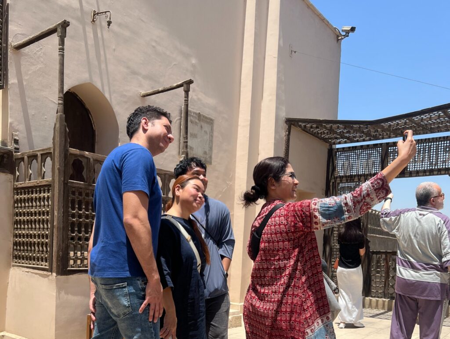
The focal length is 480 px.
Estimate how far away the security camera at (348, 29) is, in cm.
1110.2
